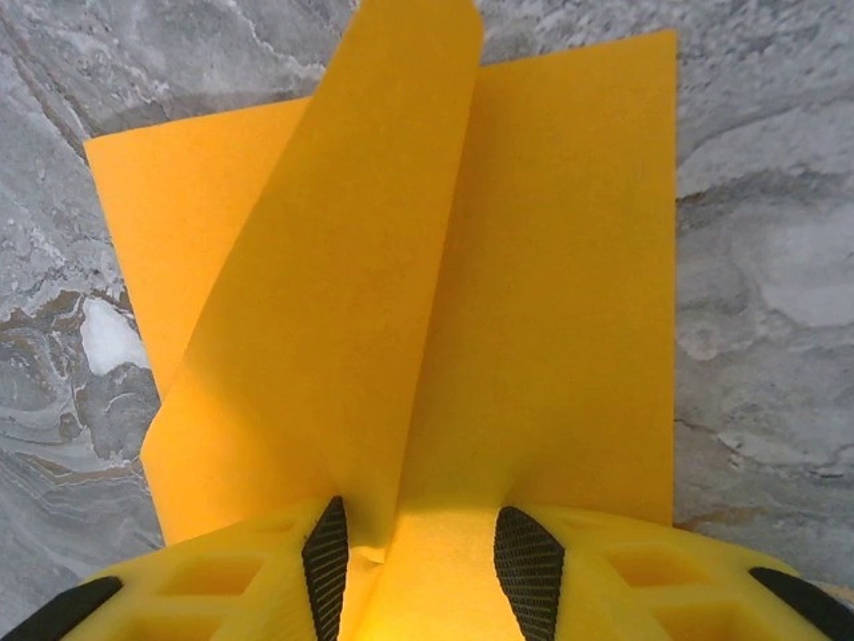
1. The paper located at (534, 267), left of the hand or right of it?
right
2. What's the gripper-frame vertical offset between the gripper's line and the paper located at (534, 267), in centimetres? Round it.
up 5 centimeters
